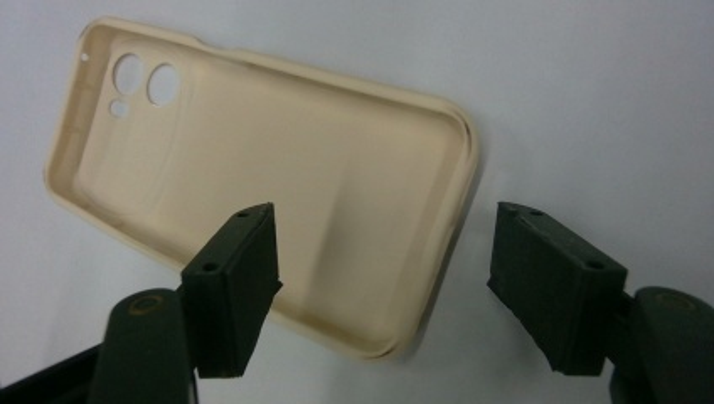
How far does the beige phone case located at [251, 192] lie from the point of view of this shot? Use centimeters. The distance from the camera to the beige phone case located at [251, 192] is 13.4 centimetres.
How far away from the viewer does point [243, 334] sit? Use centimeters. From the lens, point [243, 334] is about 7.2 centimetres away.
How far off is point [356, 127] from whoever took this picture? Use centimeters. Point [356, 127] sits 12.3 centimetres from the camera.
Straight-line distance, point [568, 29] to point [356, 127]? Use centimeters. Measured in 3D, the distance from point [568, 29] to point [356, 127] is 6.8 centimetres.
